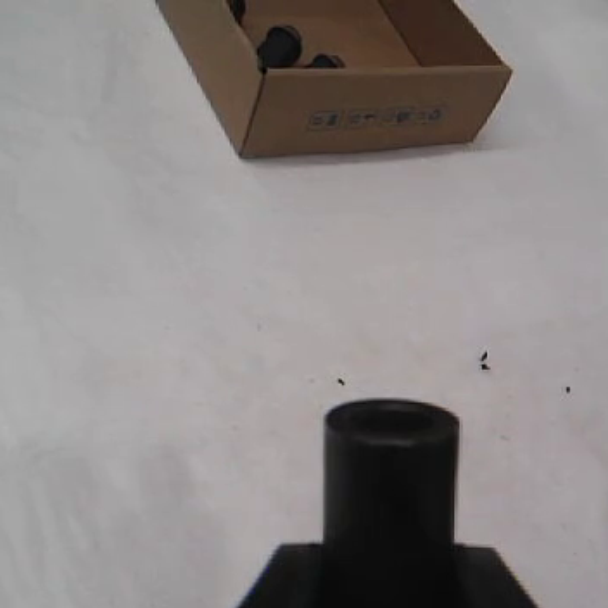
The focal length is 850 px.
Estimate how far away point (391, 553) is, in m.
0.108
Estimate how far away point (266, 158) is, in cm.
41.1
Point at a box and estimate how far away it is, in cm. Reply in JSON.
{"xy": [420, 82], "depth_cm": 41.5}
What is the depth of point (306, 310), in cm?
36.7
